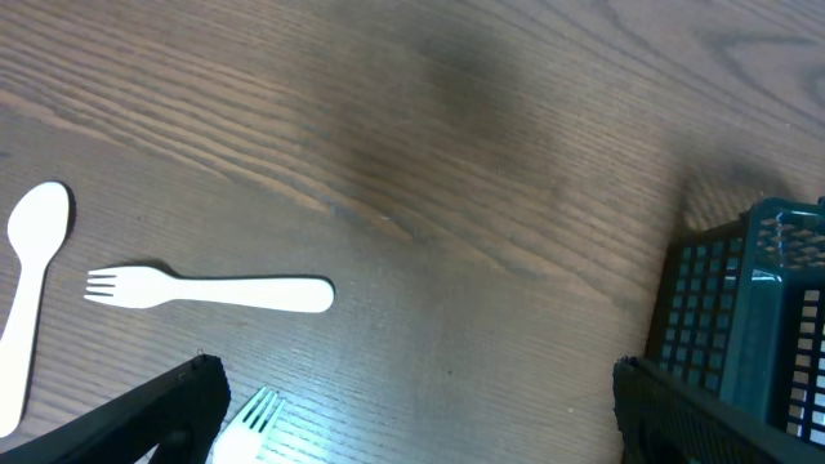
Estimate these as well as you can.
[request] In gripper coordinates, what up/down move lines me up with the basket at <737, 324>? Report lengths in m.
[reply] Go 0.081m down.
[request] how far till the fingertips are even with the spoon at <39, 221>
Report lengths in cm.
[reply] That'd be 17.8cm.
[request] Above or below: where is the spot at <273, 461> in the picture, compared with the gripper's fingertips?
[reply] The spot at <273, 461> appears below the gripper's fingertips in the picture.
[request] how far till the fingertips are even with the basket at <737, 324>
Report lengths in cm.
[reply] That'd be 12.3cm.
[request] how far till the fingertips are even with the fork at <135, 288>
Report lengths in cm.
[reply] That'd be 15.9cm.
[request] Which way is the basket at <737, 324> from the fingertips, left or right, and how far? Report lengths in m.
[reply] Close to 0.188m right.
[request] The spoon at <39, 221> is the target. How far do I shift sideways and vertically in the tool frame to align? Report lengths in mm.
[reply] You'd move 248mm left and 41mm down.
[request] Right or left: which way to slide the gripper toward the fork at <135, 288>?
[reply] Pretty sure it's left.
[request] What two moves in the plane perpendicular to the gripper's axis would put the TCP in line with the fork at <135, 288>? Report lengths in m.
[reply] It's 0.184m left and 0.082m down in the gripper's frame.
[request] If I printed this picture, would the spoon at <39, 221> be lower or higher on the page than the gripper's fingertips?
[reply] The spoon at <39, 221> is higher in the picture.
